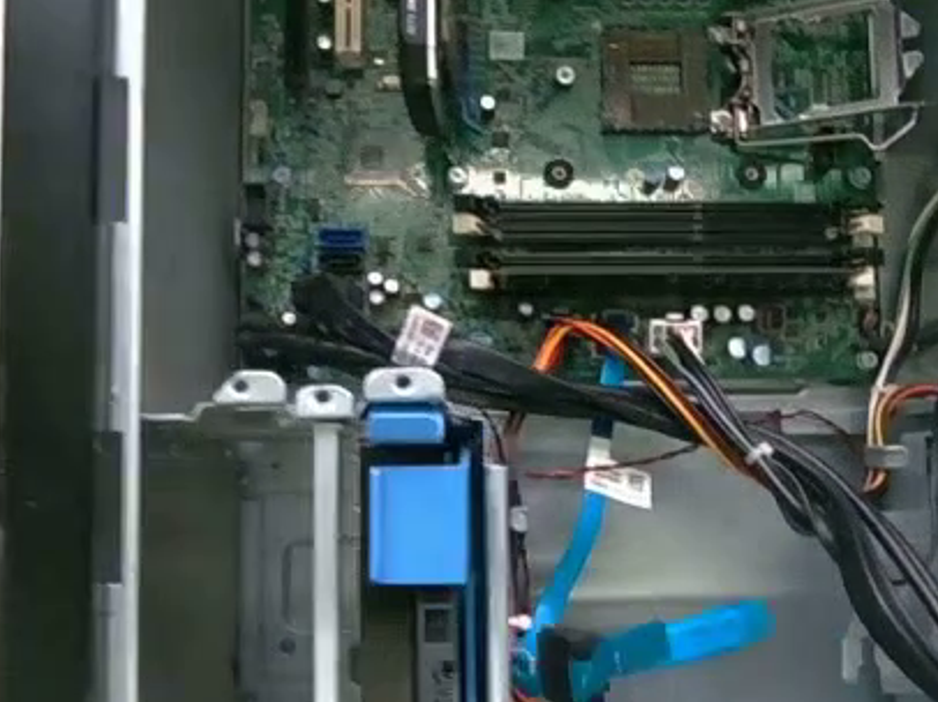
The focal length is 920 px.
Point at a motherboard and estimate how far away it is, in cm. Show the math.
Position in the image: (532, 65)
Endpoints: (249, 102), (872, 118)
Size in the image = sqrt((872 - 249)^2 + (118 - 102)^2) = 623 px
True size ≈ 23.7 cm
Distance from the camera = focal length * true size / size in the image = 920 * 23.7 / 623 = 35.0 cm
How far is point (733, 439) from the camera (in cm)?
29.4
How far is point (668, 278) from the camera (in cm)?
33.8
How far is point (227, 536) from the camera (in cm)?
34.1
